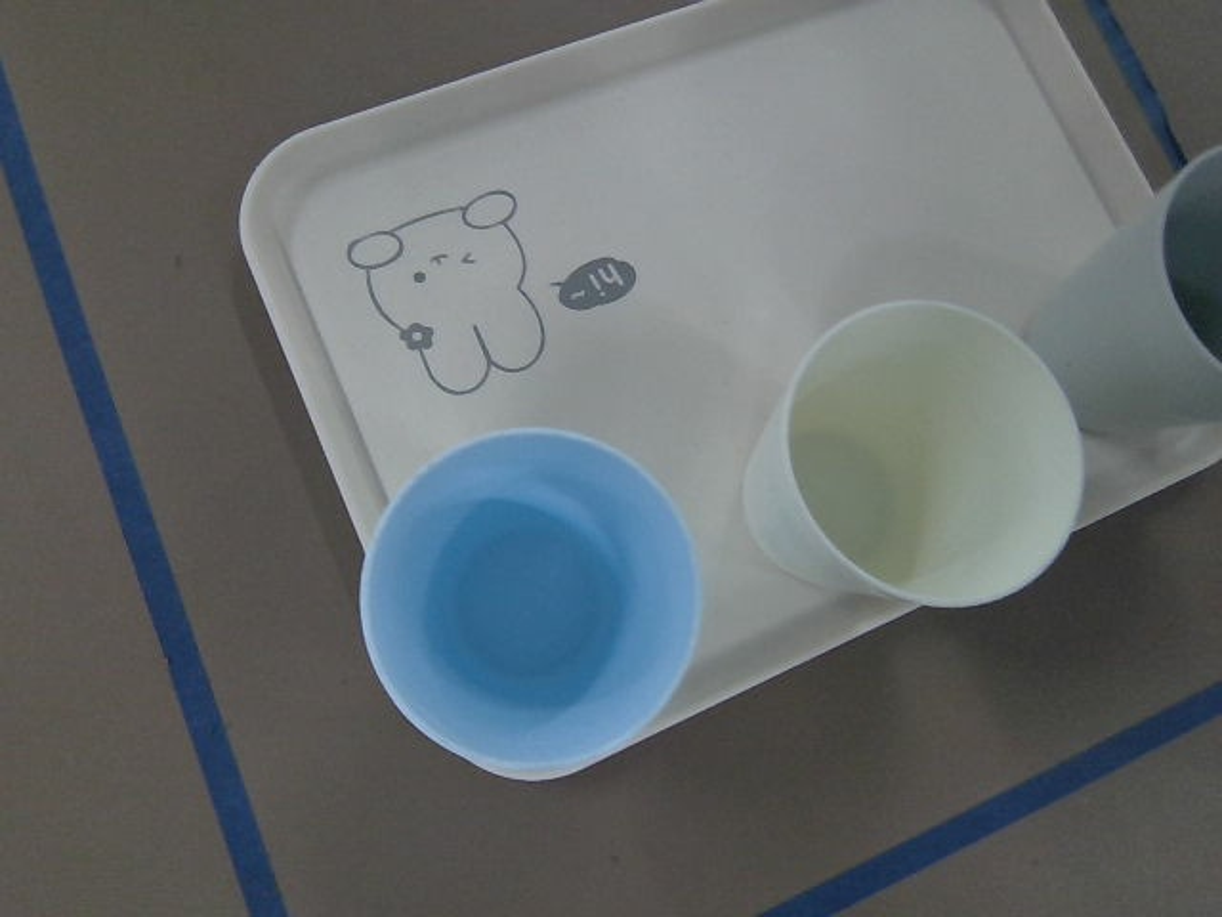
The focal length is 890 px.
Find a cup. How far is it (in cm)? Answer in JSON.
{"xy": [531, 581], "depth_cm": 28.0}
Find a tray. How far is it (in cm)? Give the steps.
Position in the image: (673, 191)
Edge pixels: (341, 487), (1136, 167)
Span in pixels = sqrt((1136 - 341)**2 + (487 - 167)**2) = 857 px
True span ~ 30.8 cm
Distance = focal length * true span / span in pixels = 890 * 30.8 / 857 = 32.0 cm
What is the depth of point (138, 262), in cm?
29.1
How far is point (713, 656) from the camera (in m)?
0.285
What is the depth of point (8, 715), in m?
0.260
